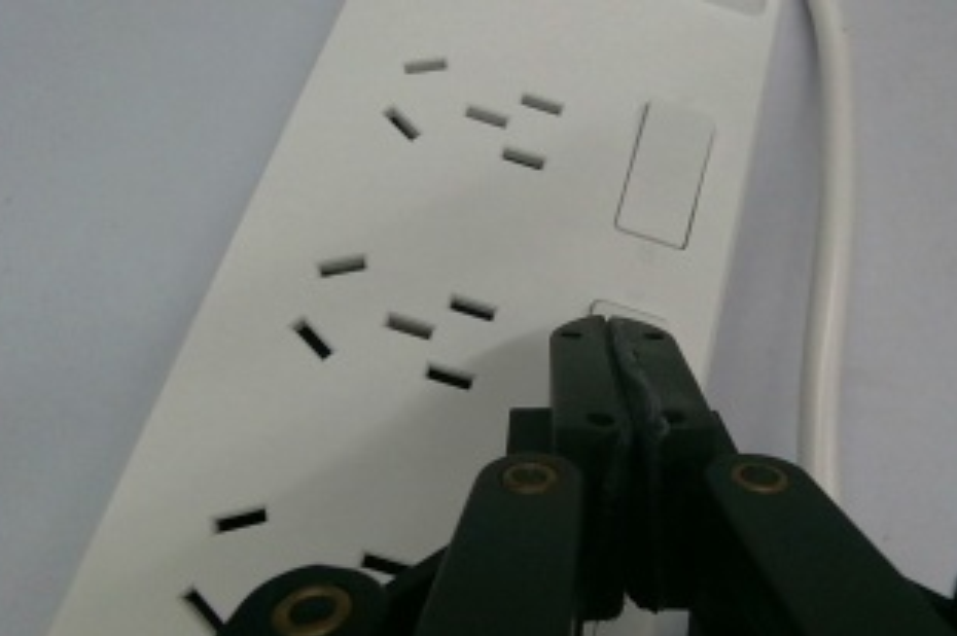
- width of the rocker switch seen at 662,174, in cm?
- Approximately 1.4 centimetres
